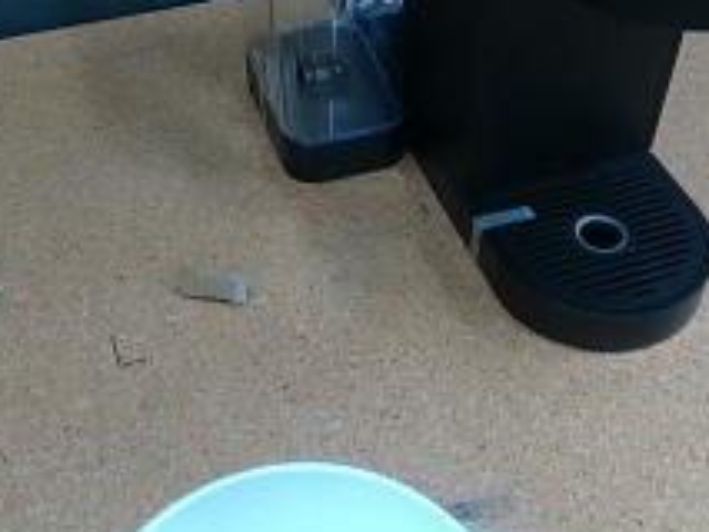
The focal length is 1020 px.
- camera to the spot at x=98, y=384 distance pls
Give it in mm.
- Its depth is about 507 mm.
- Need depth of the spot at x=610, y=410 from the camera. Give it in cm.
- 49.8 cm from the camera.
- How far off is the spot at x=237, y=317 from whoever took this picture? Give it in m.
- It's 0.537 m away.
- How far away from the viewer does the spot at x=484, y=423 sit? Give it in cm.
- The spot at x=484, y=423 sits about 49.3 cm away.
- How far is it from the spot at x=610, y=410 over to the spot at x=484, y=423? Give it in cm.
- My estimate is 6.3 cm.
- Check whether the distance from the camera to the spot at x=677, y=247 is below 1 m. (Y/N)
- Y
